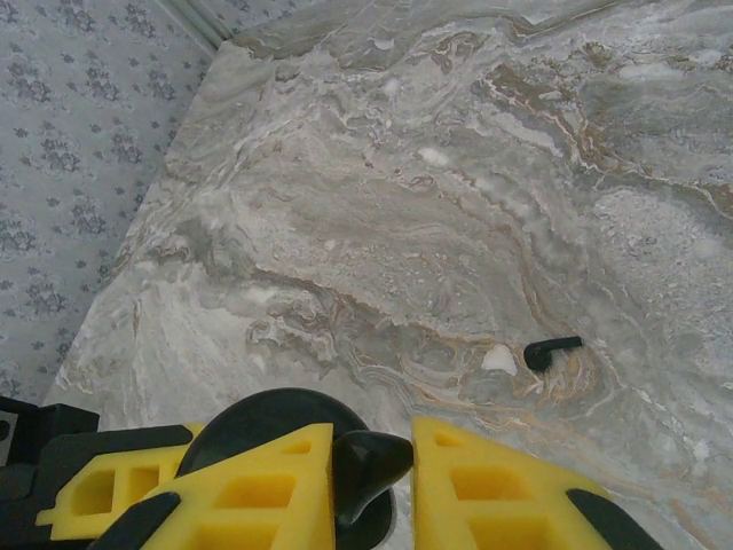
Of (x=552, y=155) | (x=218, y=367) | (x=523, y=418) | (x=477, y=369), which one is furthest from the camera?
(x=218, y=367)

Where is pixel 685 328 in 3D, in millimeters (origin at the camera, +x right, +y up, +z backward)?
(165, -27, -231)

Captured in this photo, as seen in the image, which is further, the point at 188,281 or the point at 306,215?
the point at 188,281

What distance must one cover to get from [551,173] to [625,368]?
13.9 centimetres

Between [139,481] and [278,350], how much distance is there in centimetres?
25.1

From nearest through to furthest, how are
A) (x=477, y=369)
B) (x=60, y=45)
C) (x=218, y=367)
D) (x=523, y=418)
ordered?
(x=523, y=418), (x=477, y=369), (x=218, y=367), (x=60, y=45)

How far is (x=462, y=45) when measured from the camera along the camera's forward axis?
40.7 centimetres

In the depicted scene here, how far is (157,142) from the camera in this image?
676 millimetres

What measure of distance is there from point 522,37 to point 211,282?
0.37 meters

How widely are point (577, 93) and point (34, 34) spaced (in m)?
0.62

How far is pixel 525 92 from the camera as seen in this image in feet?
1.14

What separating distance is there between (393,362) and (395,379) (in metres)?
0.01

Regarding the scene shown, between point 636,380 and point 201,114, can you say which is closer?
point 636,380

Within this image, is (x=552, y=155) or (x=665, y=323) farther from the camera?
(x=552, y=155)

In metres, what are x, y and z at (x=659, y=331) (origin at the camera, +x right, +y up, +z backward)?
(0.155, -0.030, -0.236)

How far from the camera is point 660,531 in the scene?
0.669 feet

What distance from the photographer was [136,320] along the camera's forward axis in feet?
1.64

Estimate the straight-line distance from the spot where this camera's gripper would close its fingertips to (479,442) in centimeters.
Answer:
2.4

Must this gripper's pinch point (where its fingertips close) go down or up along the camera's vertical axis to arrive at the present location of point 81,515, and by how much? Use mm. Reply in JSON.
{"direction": "down", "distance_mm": 27}

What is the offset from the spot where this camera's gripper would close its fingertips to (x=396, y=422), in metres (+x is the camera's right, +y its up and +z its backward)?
(0.018, -0.060, -0.199)

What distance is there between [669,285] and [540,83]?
0.616ft

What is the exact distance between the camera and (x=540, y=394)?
0.25m

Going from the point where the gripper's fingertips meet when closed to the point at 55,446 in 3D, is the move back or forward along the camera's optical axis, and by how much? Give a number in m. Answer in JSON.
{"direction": "forward", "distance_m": 0.028}

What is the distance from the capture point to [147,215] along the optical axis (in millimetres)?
587

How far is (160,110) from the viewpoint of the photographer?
26.60 inches

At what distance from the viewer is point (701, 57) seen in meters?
0.28

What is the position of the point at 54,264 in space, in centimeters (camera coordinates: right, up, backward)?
(-41.0, 1.5, -57.9)
